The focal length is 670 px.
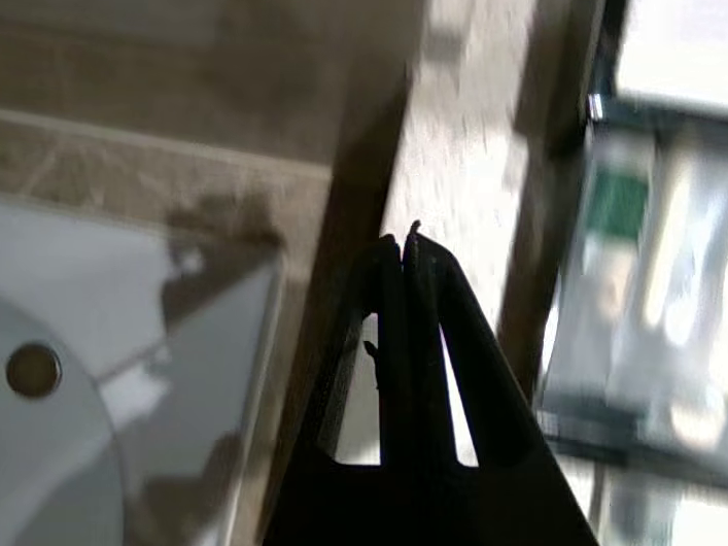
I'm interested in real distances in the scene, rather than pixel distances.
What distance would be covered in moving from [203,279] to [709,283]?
1.412ft

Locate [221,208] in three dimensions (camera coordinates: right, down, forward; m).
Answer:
(-0.134, -0.060, 0.623)

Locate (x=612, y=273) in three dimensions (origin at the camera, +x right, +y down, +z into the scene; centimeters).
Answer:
(11.6, 0.0, 31.8)

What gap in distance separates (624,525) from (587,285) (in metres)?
0.112

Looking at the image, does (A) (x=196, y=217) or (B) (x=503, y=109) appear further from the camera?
(A) (x=196, y=217)

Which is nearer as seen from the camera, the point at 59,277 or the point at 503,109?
the point at 503,109

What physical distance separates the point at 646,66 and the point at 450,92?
4.29 inches

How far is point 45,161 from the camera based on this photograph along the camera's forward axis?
0.657 m

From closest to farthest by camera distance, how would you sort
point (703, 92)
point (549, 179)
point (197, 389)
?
point (703, 92) → point (549, 179) → point (197, 389)

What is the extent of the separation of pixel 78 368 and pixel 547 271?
454 mm

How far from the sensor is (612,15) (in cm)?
29.7

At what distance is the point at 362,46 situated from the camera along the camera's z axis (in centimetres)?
38.1

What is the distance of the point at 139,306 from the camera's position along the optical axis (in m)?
0.610

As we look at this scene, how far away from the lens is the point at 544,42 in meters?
0.354

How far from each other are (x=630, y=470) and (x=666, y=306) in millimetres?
78

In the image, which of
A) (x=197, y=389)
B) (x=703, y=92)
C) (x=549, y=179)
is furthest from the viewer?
(x=197, y=389)

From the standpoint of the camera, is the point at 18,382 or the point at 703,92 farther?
the point at 18,382

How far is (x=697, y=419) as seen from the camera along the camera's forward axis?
30.7 cm

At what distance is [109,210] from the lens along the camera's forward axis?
63.0 cm

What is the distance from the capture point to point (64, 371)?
0.606 metres

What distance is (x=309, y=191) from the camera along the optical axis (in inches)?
24.48

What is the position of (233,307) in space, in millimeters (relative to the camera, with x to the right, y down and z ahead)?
(-120, 31, 608)

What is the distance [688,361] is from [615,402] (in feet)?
0.126
